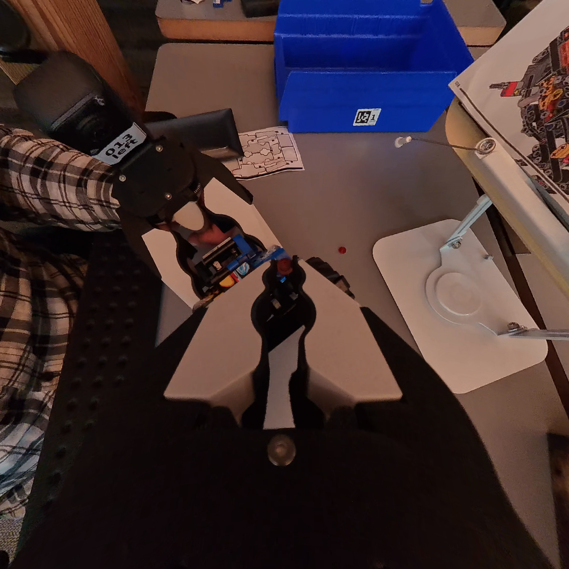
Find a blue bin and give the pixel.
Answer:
[363, 70]

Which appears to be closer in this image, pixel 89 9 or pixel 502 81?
pixel 502 81

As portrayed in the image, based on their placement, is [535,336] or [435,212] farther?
[435,212]

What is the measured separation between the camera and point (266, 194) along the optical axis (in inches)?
15.35

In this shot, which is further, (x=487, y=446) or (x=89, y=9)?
(x=89, y=9)

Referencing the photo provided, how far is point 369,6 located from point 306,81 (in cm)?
24.5

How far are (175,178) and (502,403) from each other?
1.437ft

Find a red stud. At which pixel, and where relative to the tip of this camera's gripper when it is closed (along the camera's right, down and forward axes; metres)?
(341, 250), offset (0.085, -0.036, 0.204)

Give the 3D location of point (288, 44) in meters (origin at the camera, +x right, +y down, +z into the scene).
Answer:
(0.008, -0.467, 0.465)

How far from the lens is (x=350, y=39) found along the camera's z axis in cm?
46.4

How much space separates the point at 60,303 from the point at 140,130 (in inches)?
10.50

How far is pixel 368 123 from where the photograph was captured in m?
0.425

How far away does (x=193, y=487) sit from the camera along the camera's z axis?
0.044 m

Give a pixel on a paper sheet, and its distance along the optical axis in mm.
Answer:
[268, 152], 419 mm

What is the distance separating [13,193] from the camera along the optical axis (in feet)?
0.954

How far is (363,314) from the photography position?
0.092m

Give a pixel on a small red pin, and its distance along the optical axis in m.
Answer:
(284, 265), 0.141 m

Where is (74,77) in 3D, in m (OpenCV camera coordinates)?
(-0.109, -0.107, 0.123)

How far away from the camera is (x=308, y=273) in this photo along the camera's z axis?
0.380 feet

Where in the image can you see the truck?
[234, 261]

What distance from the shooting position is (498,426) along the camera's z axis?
283 millimetres

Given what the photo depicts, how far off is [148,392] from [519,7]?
270.4cm
